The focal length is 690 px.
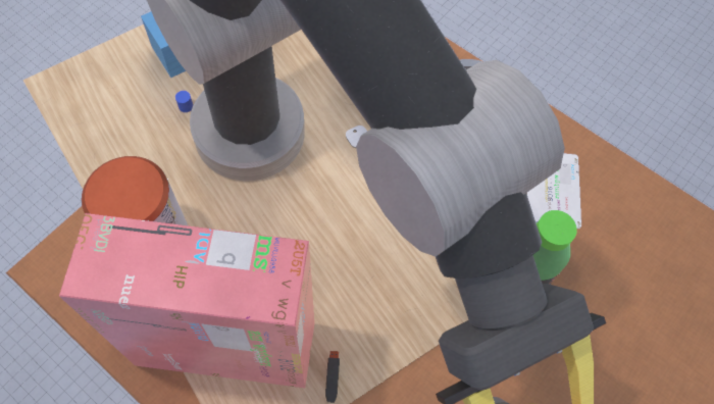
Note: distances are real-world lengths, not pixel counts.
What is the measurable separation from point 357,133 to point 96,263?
13.85 inches

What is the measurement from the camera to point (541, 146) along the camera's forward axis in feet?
1.388

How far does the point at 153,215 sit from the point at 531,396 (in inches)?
14.61

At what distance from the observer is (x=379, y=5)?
1.268 ft

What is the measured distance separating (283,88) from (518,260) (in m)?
0.378

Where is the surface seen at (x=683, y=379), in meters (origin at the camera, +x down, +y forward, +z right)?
(0.162, 0.645, 0.299)

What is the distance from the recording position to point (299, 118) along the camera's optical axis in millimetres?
710

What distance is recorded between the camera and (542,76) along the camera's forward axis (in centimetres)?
171.8

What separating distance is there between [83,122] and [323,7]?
44.8cm

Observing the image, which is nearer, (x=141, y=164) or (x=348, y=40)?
(x=348, y=40)

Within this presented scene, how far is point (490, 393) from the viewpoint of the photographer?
45.9 cm

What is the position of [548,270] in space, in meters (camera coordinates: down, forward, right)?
(0.057, 0.575, 0.157)

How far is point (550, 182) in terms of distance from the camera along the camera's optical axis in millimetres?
730

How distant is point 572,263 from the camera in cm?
69.1

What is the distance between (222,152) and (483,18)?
49.82 inches

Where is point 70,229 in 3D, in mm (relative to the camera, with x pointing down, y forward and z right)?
(27, 688, -287)

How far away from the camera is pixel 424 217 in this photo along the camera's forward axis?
419 millimetres

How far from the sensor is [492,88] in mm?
422

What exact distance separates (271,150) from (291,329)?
27.8cm
